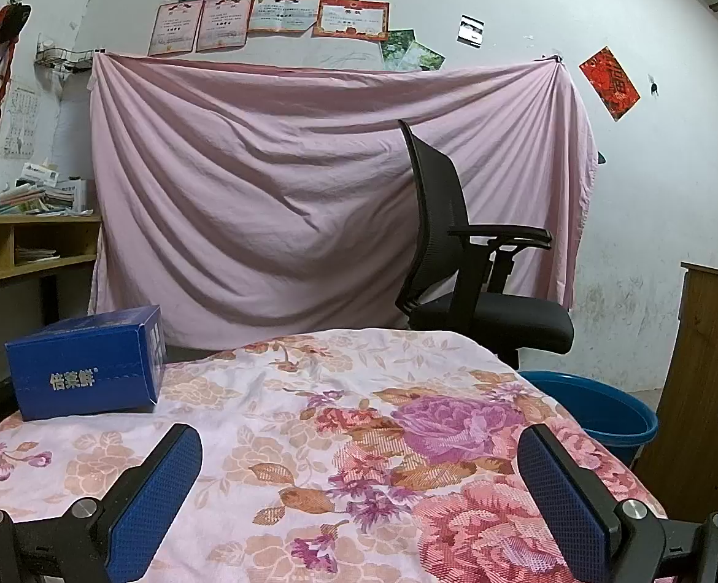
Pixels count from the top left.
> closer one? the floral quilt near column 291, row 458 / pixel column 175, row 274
the floral quilt near column 291, row 458
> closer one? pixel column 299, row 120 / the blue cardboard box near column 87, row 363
the blue cardboard box near column 87, row 363
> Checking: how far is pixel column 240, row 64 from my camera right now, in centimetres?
around 110.5 centimetres
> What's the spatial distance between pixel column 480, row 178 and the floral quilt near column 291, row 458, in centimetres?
around 128.9 centimetres
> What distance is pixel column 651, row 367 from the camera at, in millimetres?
around 1611 millimetres
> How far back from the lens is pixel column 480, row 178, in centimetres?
around 131.1 centimetres
